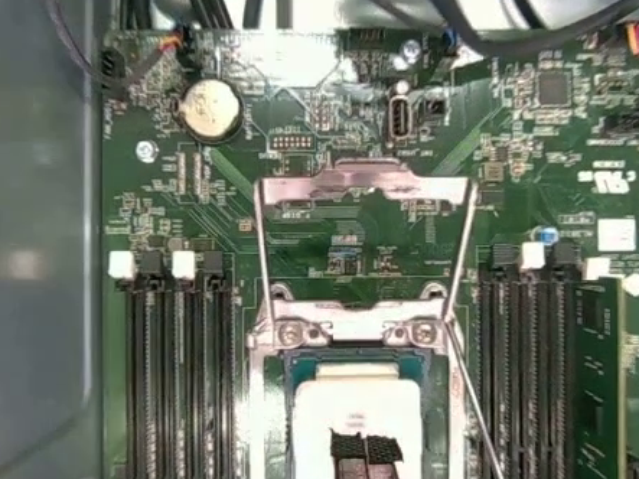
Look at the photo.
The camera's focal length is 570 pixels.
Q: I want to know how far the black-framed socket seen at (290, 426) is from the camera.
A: Its depth is about 8 inches.
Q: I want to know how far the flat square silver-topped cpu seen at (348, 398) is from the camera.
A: Its depth is about 8 inches.
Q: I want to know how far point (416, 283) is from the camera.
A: Its depth is about 8 inches.
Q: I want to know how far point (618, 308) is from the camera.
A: Its depth is about 7 inches.
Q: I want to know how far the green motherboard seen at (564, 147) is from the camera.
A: Its depth is about 8 inches.
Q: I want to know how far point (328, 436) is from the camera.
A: Its depth is about 8 inches.
